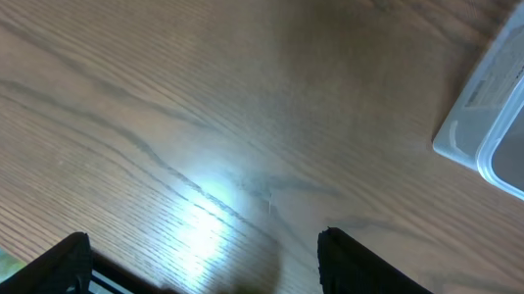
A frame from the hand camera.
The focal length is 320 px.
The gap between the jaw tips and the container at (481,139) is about 23 cm.
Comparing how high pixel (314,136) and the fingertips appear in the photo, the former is higher.
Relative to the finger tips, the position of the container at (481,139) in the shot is higher.
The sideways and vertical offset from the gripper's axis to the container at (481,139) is 19 cm right and 3 cm down.
